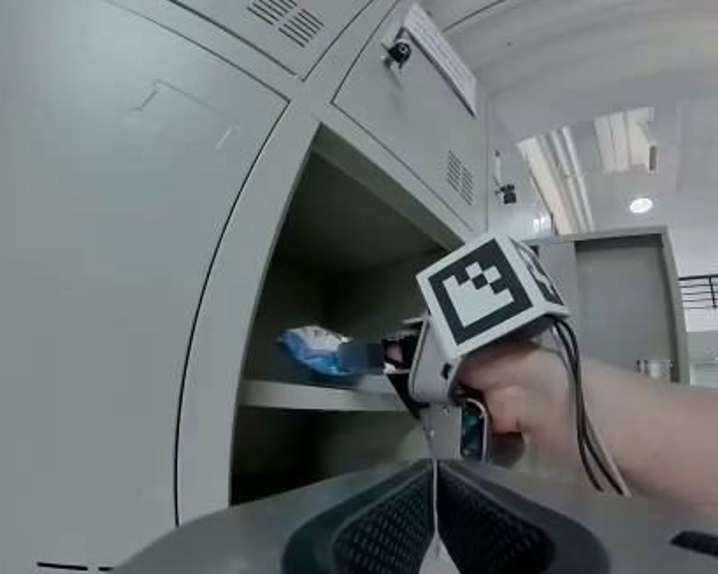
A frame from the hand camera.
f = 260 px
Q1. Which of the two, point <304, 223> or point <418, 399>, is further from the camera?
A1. That would be point <304, 223>.

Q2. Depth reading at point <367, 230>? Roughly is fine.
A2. Approximately 385 millimeters.

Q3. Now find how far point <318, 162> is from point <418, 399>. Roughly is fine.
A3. About 227 millimeters.

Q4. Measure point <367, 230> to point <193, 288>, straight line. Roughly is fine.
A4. I get 273 millimeters.

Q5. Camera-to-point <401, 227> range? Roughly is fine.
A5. About 351 millimeters from the camera.

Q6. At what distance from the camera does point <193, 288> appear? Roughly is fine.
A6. I'd estimate 145 millimeters.

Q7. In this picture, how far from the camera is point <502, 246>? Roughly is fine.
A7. Around 147 millimeters.

